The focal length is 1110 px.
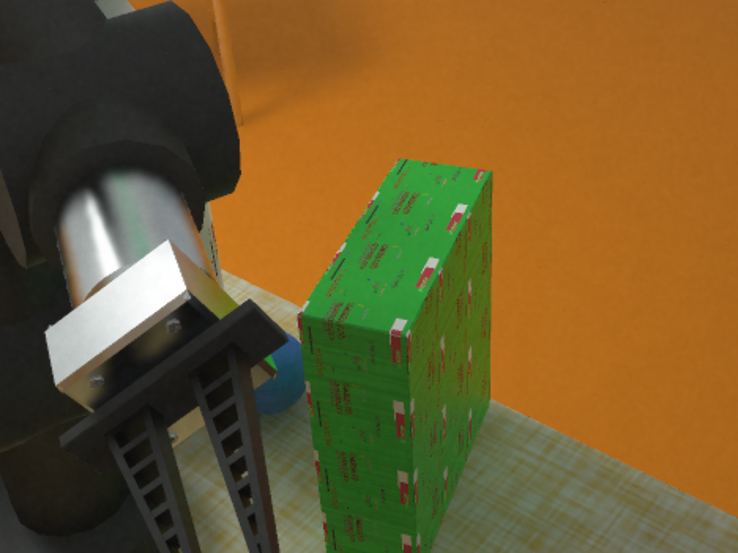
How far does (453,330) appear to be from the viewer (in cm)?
63.4

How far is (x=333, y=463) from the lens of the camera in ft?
2.047

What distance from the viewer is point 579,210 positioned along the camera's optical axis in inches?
83.46

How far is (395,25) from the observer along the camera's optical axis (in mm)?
2817

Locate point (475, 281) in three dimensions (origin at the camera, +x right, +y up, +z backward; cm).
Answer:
(6.3, -0.3, -66.6)

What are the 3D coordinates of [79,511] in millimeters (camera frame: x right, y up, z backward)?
(-171, -139, -646)

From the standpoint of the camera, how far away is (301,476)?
0.730m

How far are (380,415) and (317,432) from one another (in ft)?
0.150

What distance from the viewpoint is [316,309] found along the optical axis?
0.564 metres

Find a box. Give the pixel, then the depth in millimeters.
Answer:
(401, 363), 557 millimeters

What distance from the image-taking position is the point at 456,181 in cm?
65.1

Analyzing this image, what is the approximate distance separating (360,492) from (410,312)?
0.130 m

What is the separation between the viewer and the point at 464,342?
666 mm

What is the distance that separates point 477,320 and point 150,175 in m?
0.296
